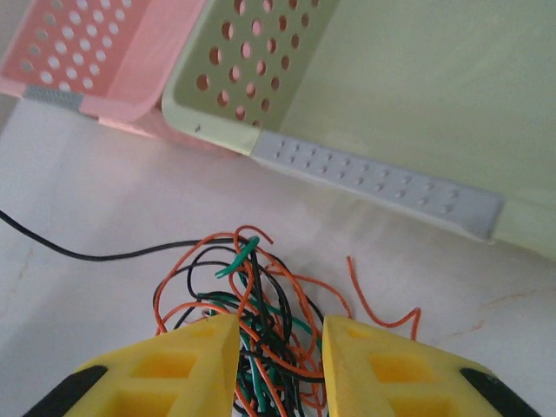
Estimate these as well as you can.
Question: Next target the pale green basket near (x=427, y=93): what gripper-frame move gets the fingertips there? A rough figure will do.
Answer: 79 mm right, 46 mm up, 122 mm forward

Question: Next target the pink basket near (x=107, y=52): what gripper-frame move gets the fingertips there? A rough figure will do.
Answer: 167 mm left, 60 mm up, 288 mm forward

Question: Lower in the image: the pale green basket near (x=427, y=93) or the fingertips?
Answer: the fingertips

